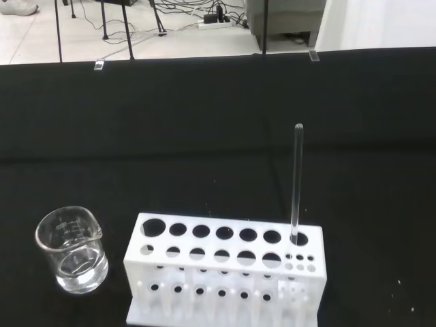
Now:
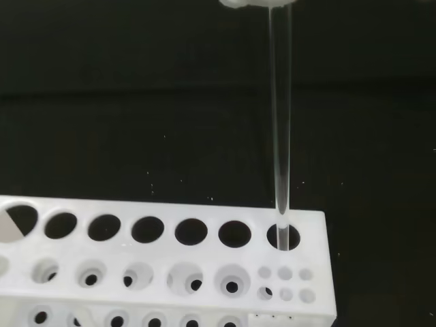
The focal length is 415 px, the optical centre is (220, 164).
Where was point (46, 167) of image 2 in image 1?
[145, 200]
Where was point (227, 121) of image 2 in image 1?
[260, 173]
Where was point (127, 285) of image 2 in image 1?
[215, 260]
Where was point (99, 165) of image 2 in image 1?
[179, 200]
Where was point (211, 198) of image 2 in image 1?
hidden
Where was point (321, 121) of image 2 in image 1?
[323, 175]
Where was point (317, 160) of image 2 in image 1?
[319, 200]
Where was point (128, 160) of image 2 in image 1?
[197, 197]
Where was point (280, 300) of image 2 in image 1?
[297, 270]
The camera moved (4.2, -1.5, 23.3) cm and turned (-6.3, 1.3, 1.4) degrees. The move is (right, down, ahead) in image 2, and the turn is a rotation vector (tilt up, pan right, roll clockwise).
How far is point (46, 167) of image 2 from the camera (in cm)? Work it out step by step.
Same point in image 1: (145, 200)
Lens distortion: small
Without the rotation = (145, 200) rotated by (6.3, -1.3, -1.4) degrees = (136, 156)
Parallax in x = 136 - 46 = 90 px
Pixels from centre = 136 - 220 = -84 px
Depth = (focal length × move right - pixels from centre × move ahead) / parallax = (415 × 4.2 - (-84) × 23.3) / 90 = (1743 - (-1957.2)) / 90 = 3700.2 / 90 = 41.1 cm
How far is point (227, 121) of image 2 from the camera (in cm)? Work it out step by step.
Same point in image 1: (260, 173)
Lens distortion: small
Without the rotation = (260, 173) rotated by (6.3, -1.3, -1.4) degrees = (250, 126)
Parallax in x = 250 - 227 = 23 px
Pixels from centre = 250 - 220 = 30 px
Depth = (focal length × move right - pixels from centre × move ahead) / parallax = (415 × 4.2 - 30 × 23.3) / 23 = (1743 - 699) / 23 = 1044 / 23 = 45.4 cm
